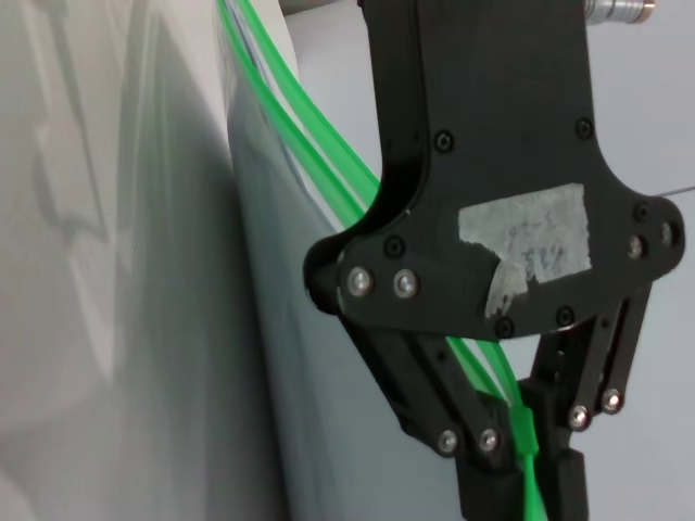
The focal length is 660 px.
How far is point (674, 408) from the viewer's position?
1.392ft

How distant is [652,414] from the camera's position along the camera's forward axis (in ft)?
1.394

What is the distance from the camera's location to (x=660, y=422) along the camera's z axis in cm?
42.2

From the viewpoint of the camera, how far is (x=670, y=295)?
1.501ft

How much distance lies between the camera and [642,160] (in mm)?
501

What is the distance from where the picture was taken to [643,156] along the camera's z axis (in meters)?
0.502

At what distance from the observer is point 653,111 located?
516 millimetres

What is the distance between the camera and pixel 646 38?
546mm
